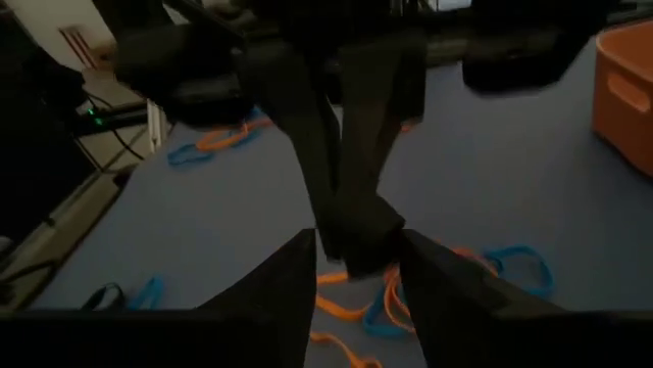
in my own camera frame should I move up or down so I'm pointing straight at the orange basket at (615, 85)
Format: JSON
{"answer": "up"}
So is the orange basket left of the fingers, or right of them? Format: JSON
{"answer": "right"}
Tell me the along-axis distance from the gripper's tips to the orange basket. Report lengths in inches. Format: JSON
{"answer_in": 6.8}
